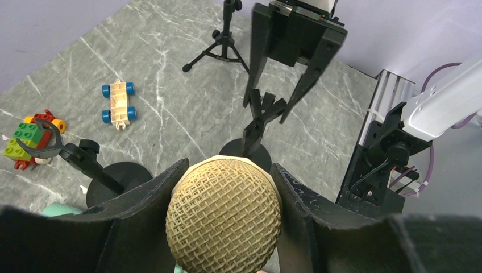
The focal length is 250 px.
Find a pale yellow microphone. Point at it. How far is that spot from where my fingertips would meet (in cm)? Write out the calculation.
Where the fingertips would meet: at (230, 166), depth ≈ 14.9 cm
Pale yellow microphone: at (223, 219), depth ≈ 9.0 cm
Forward = object depth - fingertip depth = 9.0 - 14.9 = -5.9 cm
Right of the fingertips ≈ 0.0 cm
Down from the fingertips ≈ 1.3 cm
Total distance = √(forward² + right² + down²) = √((-5.9)² + 0.0² + 1.3²) = 6.0 cm
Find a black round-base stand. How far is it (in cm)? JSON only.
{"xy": [129, 173], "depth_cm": 44.7}
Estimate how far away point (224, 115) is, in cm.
54.8
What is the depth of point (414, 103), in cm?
39.6
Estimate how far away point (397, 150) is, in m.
0.419
